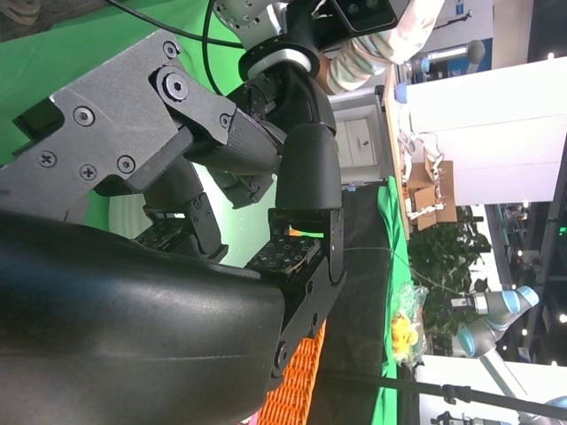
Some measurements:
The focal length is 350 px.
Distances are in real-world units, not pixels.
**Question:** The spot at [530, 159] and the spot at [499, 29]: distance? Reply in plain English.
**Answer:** About 2.06 m, straight-line.

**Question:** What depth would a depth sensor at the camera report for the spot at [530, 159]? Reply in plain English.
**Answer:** About 2.24 m.

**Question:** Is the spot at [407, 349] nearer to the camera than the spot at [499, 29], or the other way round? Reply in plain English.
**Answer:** That's the spot at [407, 349].

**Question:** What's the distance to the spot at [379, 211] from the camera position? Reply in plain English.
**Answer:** Looks like 1.28 m.

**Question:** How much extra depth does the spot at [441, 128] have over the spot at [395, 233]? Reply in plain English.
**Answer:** Around 1.01 m, I think.

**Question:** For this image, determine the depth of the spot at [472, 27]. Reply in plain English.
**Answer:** It's 3.46 m away.

